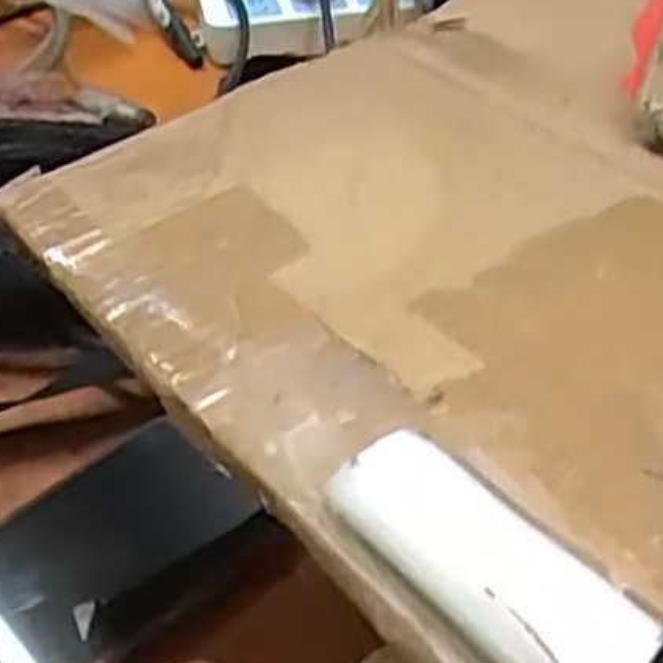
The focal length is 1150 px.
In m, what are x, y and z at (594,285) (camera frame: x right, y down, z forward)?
(0.068, -0.012, 0.304)

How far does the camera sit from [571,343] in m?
0.286

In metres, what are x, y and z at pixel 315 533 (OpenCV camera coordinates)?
(-0.004, 0.041, 0.241)

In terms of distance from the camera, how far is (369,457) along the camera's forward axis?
24.5cm

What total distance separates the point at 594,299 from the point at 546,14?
0.582 ft

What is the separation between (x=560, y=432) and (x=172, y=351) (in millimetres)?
101

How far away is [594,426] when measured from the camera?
10.23 inches

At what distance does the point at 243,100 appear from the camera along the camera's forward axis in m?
0.404

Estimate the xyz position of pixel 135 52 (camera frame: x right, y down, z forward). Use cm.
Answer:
(-12.5, -17.8, 72.1)

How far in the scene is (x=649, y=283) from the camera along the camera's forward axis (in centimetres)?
30.1

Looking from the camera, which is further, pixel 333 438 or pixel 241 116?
pixel 241 116

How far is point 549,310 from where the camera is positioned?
29.7 centimetres

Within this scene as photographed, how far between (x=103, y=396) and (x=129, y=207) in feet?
0.470

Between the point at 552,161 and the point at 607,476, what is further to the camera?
the point at 552,161

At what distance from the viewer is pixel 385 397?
0.887 ft

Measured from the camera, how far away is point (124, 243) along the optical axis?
0.339 meters

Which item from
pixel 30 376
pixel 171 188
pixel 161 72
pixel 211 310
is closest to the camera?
pixel 211 310

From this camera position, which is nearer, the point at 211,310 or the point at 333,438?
the point at 333,438

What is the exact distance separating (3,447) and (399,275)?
226mm

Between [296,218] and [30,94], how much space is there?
0.340 meters

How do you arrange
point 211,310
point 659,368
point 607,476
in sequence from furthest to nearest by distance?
point 211,310 > point 659,368 > point 607,476

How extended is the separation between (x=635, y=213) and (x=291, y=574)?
181 millimetres

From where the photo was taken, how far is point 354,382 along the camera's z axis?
0.277 meters
